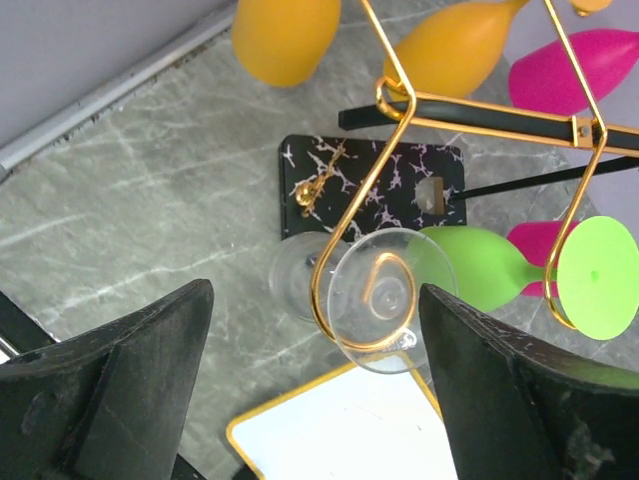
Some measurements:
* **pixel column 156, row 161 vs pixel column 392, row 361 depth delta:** 9in
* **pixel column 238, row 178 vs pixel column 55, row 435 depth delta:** 15in
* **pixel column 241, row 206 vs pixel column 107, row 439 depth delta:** 15in
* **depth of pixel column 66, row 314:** 15in
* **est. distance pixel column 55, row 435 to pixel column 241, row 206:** 16in
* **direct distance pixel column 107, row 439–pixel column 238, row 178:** 15in
